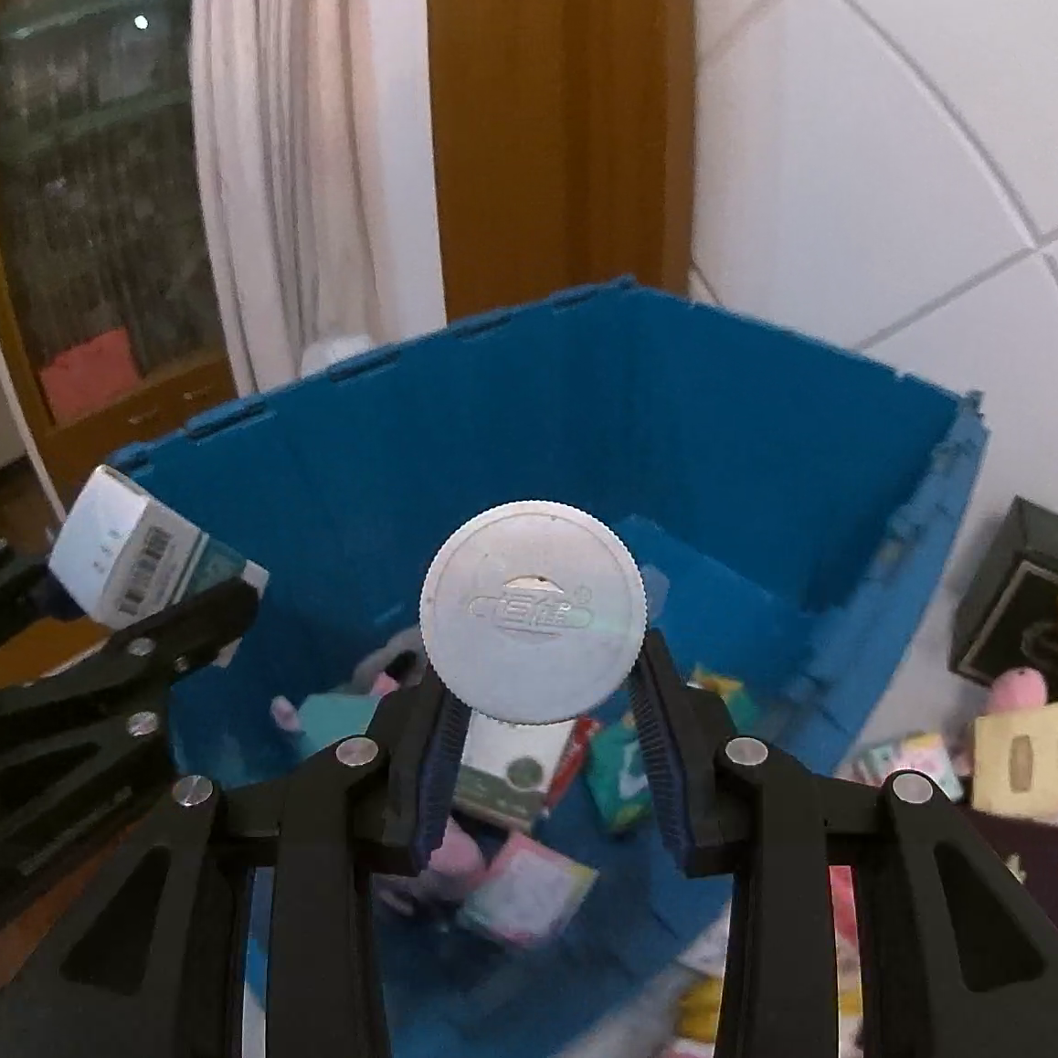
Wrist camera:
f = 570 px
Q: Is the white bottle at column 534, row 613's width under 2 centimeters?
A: no
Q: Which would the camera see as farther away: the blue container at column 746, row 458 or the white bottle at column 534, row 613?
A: the blue container
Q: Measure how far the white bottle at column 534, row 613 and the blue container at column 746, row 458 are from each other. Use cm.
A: 53.0 centimeters
